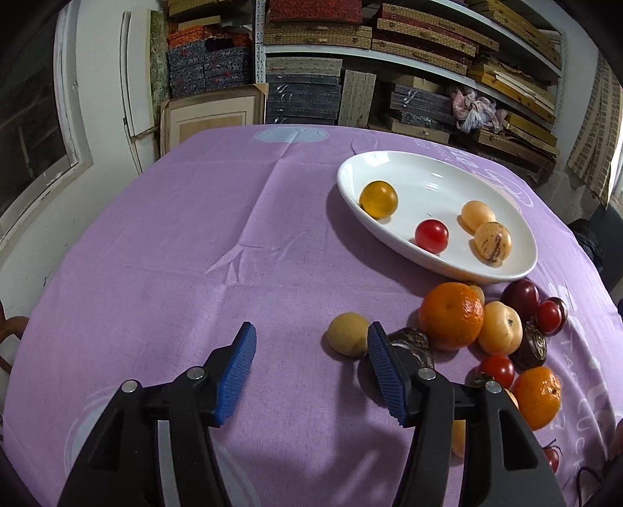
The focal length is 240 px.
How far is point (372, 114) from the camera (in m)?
1.18
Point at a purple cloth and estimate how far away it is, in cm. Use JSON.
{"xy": [238, 227], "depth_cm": 23.1}
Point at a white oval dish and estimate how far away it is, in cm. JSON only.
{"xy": [431, 189], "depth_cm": 30.1}
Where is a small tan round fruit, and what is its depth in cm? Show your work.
Position in the image: (347, 335)
Opposite edges: (345, 355), (349, 312)
Size in pixels = sqrt((349 - 345)**2 + (355 - 312)**2) = 43 px
Real size ~ 2.6 cm
Depth = focal length * real size / size in pixels = 240 * 2.6 / 43 = 14.5 cm
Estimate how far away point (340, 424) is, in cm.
11.4
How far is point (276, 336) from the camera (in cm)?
15.3
